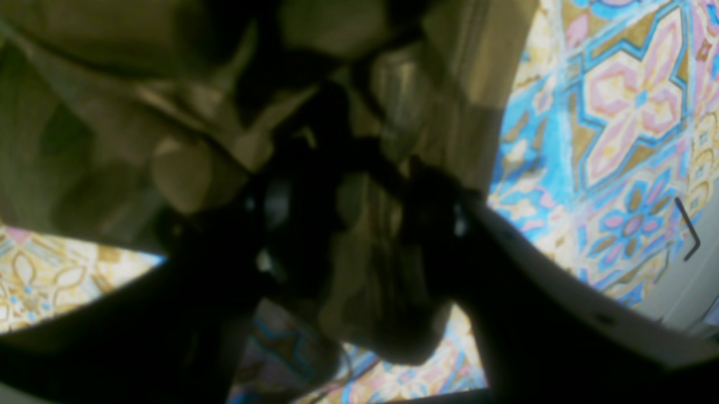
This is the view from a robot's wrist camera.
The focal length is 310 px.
farther from camera (the surface at (645, 28) vs the surface at (440, 86)):
the surface at (645, 28)
distance camera to the surface at (203, 118):
3.3 inches
the surface at (704, 130) depth:
7.4 inches
camera depth of the surface at (489, 24):
3.8 inches
the surface at (489, 24) / the surface at (645, 28) distance:
3.8 inches
farthest of the surface at (609, 235) and the surface at (450, 148):
the surface at (609, 235)
dist the surface at (704, 130) to the surface at (450, 148):
8.0 inches
real distance the surface at (440, 86) to the surface at (203, 118):
2.8 inches
